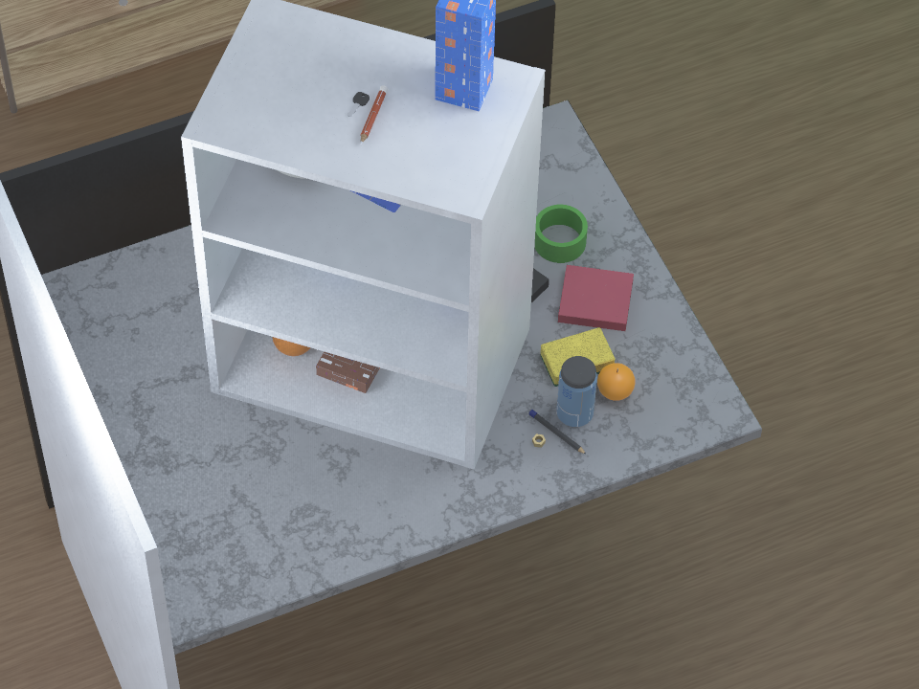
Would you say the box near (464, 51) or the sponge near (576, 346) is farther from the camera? The sponge, by depth.
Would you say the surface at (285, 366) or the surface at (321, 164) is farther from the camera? The surface at (285, 366), by depth.
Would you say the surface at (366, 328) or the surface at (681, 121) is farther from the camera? The surface at (681, 121), by depth.
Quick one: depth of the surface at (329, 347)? Its depth is about 4.28 m.
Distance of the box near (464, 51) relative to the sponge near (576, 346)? About 0.81 m apart.
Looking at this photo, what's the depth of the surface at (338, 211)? I'd say 4.16 m.
